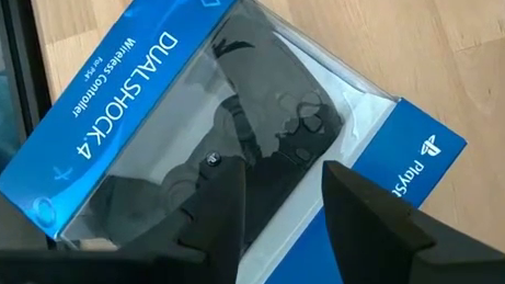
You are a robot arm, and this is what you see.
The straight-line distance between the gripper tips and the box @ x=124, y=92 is 11.7 centimetres.
